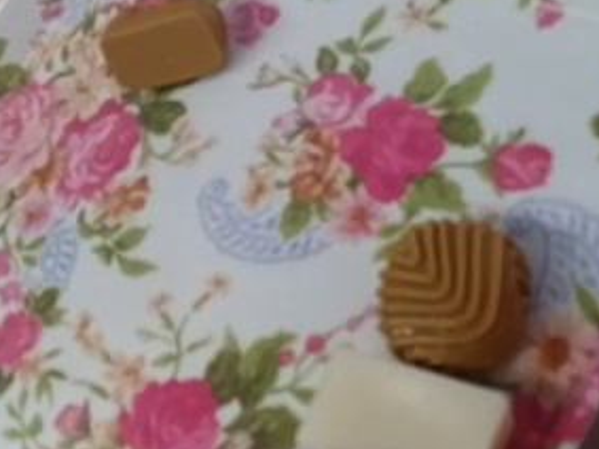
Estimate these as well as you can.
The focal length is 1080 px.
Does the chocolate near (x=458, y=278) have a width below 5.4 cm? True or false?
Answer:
true
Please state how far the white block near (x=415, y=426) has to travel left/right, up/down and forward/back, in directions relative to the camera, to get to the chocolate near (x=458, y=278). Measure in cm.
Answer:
0.9 cm right, 2.5 cm up, 0.8 cm forward
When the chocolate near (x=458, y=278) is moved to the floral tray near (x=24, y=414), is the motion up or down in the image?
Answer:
down
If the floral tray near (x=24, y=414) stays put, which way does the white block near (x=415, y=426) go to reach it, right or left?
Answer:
left
